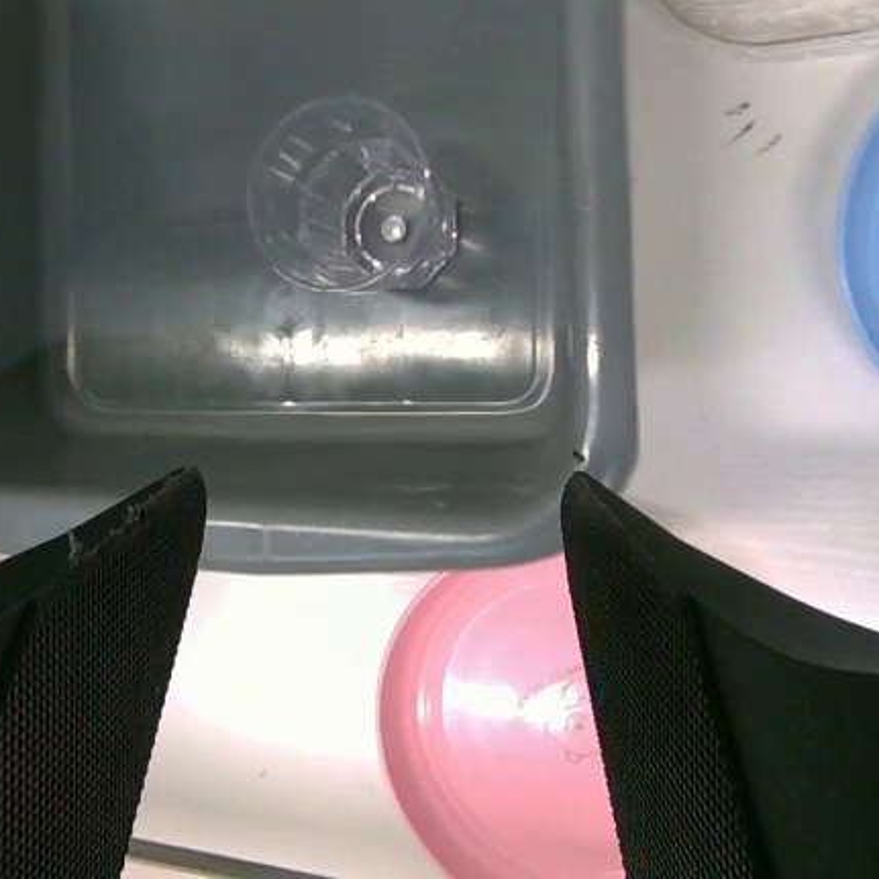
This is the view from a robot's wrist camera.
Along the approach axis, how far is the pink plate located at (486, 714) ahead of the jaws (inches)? 2in.
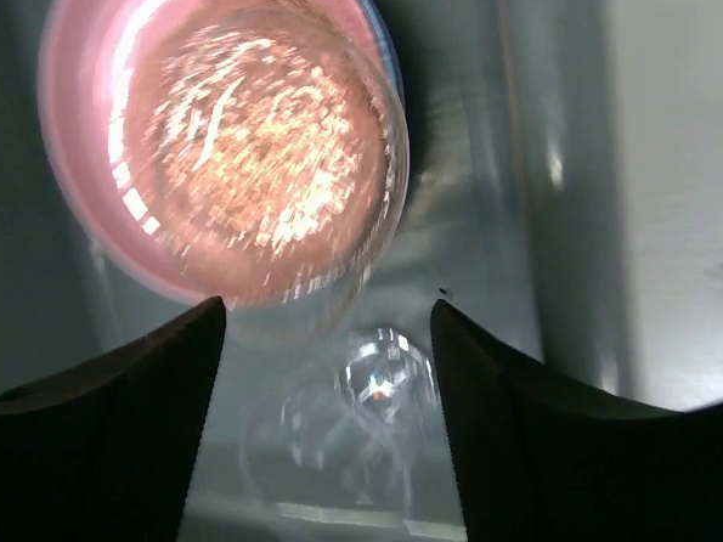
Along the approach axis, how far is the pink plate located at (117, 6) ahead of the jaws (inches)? 7in.
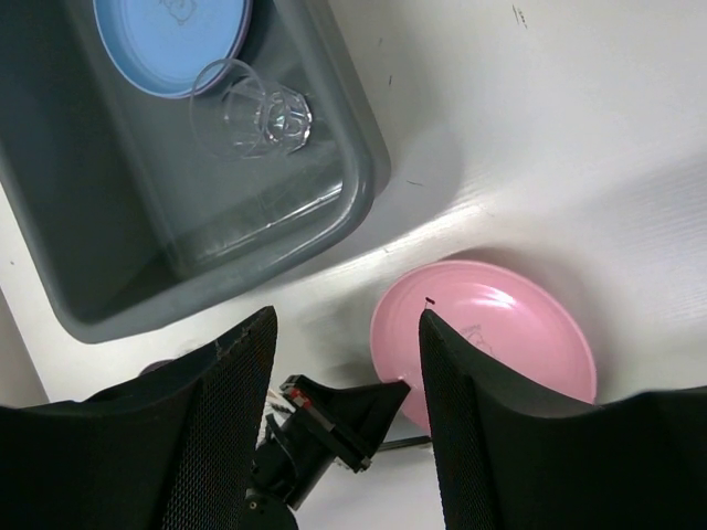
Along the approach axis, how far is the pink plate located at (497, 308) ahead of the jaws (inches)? 6in.
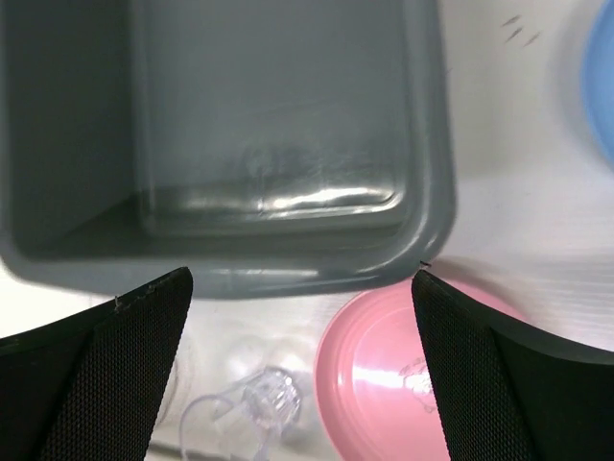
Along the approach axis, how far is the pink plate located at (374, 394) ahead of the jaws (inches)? 1in.
